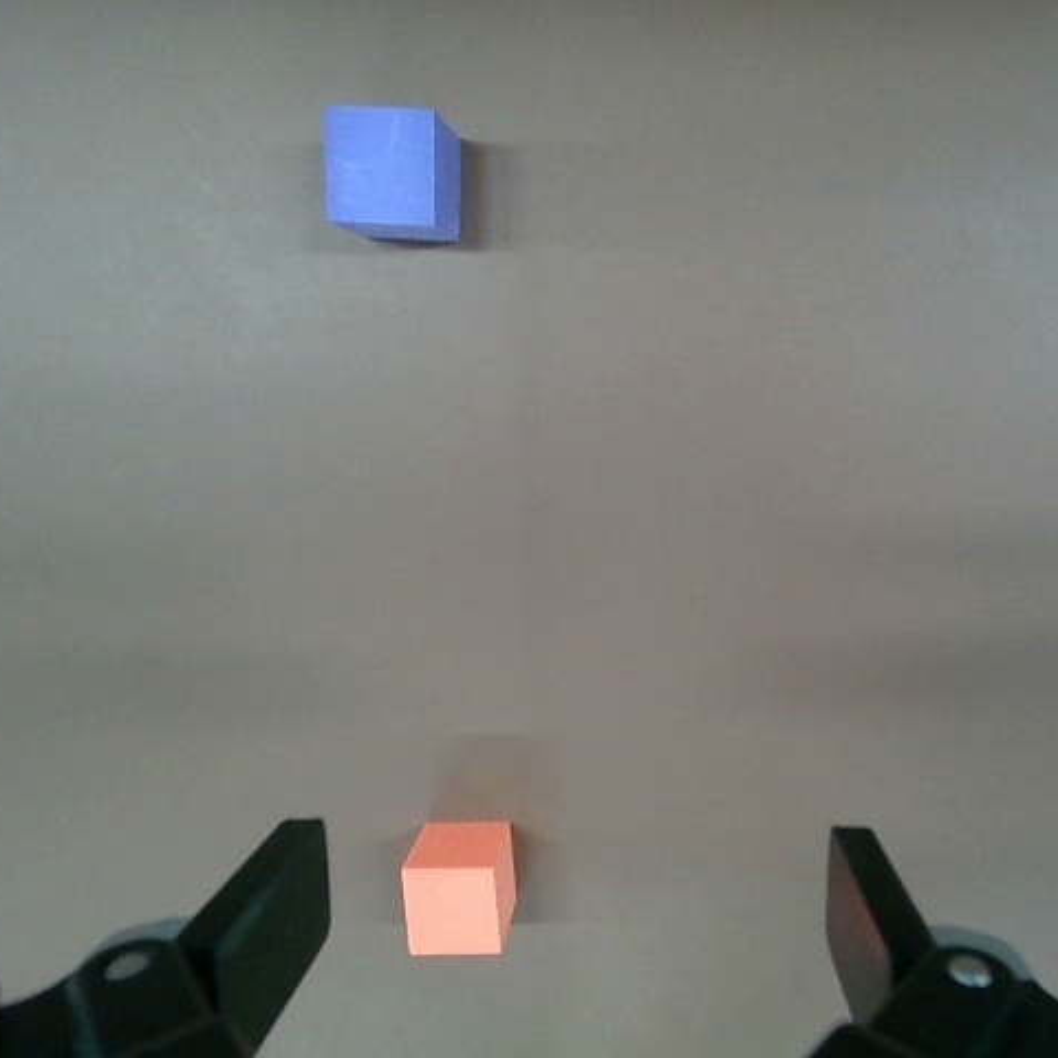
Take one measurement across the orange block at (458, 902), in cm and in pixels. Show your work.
True size ≈ 8.2 cm
Opposite edges: (458, 823), (458, 953)
Size in pixels = 953 − 823 = 130 px
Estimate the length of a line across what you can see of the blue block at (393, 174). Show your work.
True size ≈ 7.3 cm
Opposite edges: (327, 174), (459, 174)
Size in pixels = 459 − 327 = 132 px
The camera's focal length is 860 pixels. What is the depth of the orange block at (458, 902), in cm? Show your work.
Distance = focal length × true size ÷ size in pixels = 860 × 8.2 ÷ 130 = 54.2 cm
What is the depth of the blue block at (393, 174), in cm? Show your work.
Distance = focal length × true size ÷ size in pixels = 860 × 7.3 ÷ 132 = 47.6 cm
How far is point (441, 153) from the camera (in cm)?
47.4
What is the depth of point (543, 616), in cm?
57.0
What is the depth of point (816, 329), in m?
0.532
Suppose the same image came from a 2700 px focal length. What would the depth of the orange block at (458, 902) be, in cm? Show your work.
Distance = focal length × true size ÷ size in pixels = 2700 × 8.2 ÷ 130 = 170.3 cm
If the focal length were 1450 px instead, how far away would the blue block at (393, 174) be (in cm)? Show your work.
Distance = focal length × true size ÷ size in pixels = 1450 × 7.3 ÷ 132 = 80.2 cm
